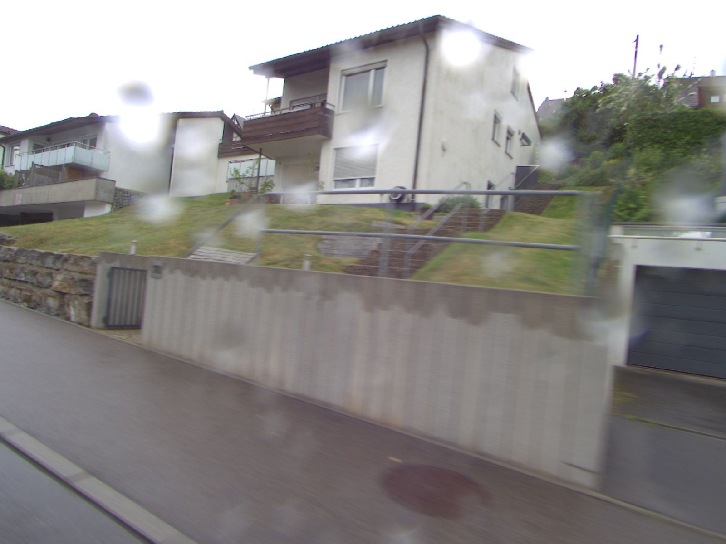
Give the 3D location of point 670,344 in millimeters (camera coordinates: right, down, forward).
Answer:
(6461, 1473, 9368)

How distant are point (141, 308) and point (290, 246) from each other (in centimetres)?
290

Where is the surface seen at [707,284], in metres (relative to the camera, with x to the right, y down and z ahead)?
(7.07, 0.26, 9.17)

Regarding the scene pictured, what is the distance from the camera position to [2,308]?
8745 mm

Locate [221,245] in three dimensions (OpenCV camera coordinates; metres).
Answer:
(-2.89, -0.52, 9.16)

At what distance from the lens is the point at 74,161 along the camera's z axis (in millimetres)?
25360

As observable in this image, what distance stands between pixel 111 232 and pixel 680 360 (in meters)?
13.6

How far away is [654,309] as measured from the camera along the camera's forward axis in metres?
9.56

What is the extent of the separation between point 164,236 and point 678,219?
1132 cm

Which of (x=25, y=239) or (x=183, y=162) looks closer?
(x=25, y=239)

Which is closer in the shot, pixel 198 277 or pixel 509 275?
pixel 509 275

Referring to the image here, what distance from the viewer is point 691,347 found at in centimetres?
921

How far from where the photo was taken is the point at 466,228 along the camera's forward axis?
9882 millimetres

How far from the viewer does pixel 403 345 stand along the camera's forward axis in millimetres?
4462

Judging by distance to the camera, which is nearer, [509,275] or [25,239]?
[509,275]

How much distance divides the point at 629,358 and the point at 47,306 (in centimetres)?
1208

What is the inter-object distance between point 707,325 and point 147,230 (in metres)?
12.7

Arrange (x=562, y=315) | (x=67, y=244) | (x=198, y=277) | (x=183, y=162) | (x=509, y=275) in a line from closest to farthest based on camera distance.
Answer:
(x=562, y=315) → (x=509, y=275) → (x=198, y=277) → (x=67, y=244) → (x=183, y=162)

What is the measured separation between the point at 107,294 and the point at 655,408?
8.58 metres

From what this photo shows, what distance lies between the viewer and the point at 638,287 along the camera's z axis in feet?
32.1

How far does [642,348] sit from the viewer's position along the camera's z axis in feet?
31.7

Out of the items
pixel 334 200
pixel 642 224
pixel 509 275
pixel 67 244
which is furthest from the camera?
pixel 334 200

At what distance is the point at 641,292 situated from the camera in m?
9.74
